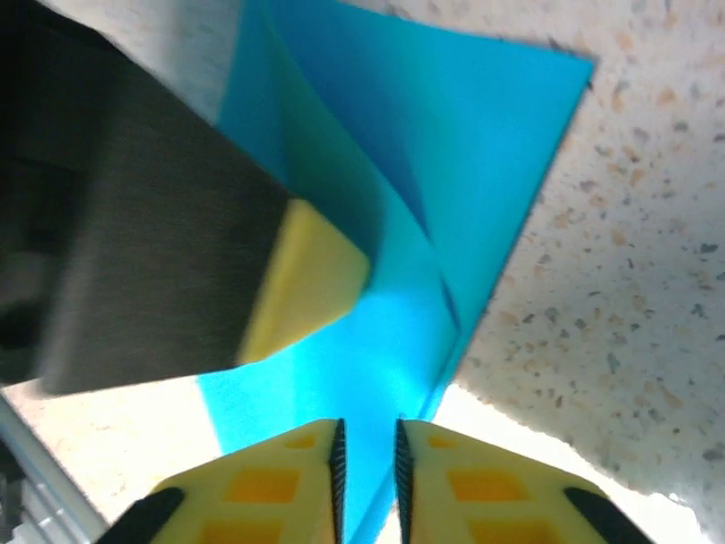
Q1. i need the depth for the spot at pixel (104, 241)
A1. 0.070 m

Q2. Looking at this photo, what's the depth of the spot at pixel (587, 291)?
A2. 0.091 m

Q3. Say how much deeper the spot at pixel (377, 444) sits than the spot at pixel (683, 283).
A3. 0.043 m

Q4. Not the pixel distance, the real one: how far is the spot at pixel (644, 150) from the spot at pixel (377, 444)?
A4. 0.096 m

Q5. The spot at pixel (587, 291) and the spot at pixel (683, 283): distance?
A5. 0.017 m

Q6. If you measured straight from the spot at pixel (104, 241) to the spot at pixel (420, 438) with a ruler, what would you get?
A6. 0.063 m

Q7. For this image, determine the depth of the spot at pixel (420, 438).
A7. 0.079 m

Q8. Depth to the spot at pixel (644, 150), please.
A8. 0.082 m

